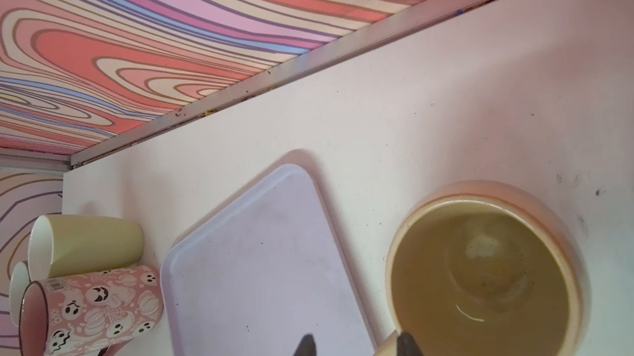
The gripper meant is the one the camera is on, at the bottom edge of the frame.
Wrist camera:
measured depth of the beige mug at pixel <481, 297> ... 209 mm
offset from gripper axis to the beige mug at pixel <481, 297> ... right 94 mm, down 76 mm
